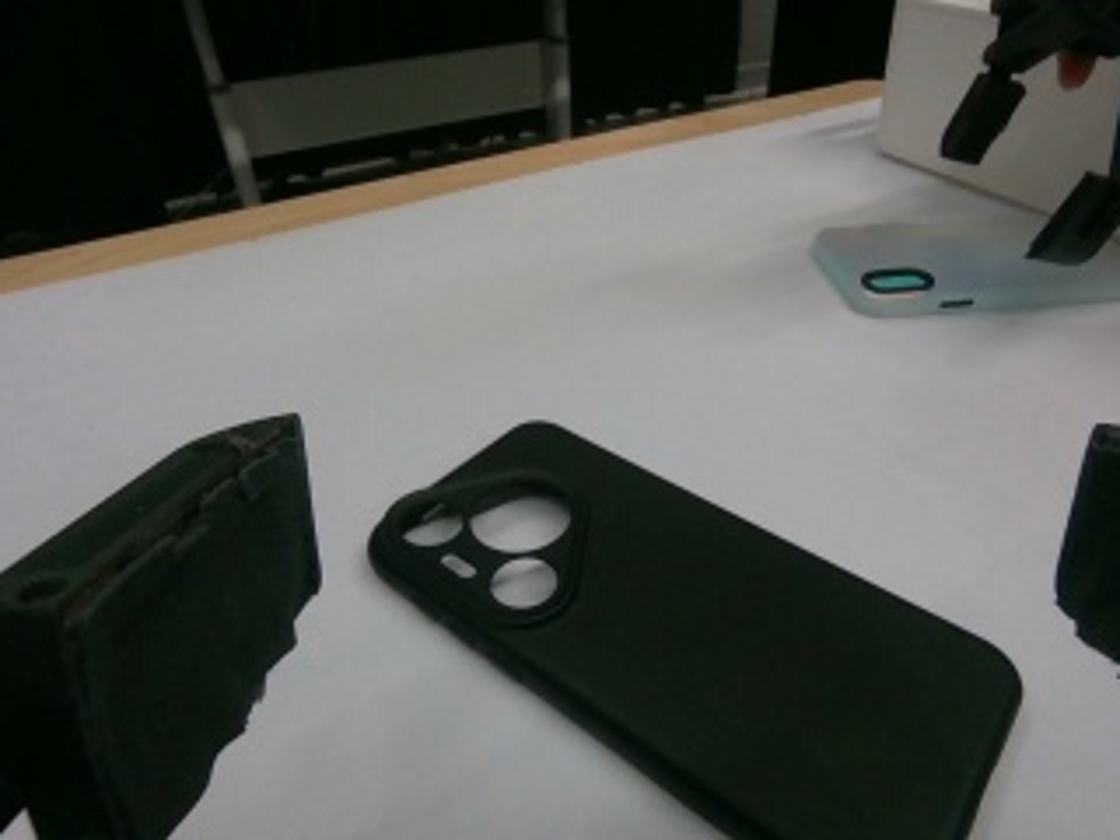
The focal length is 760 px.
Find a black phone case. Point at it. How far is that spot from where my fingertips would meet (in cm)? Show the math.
Where the fingertips would meet: at (685, 464), depth: about 11.2 cm
Black phone case: at (803, 705), depth: about 17.3 cm
Forward = object depth - fingertip depth = 17.3 - 11.2 = 6.1 cm
Right of the fingertips: about 3.3 cm
Down from the fingertips: about 5.9 cm
Straight-line distance = sqrt(forward^2 + right^2 + down^2) = sqrt(6.1^2 + 3.3^2 + 5.9^2) = 9.1 cm
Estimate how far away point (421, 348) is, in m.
0.31
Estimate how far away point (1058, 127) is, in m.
0.39
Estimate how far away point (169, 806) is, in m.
0.07
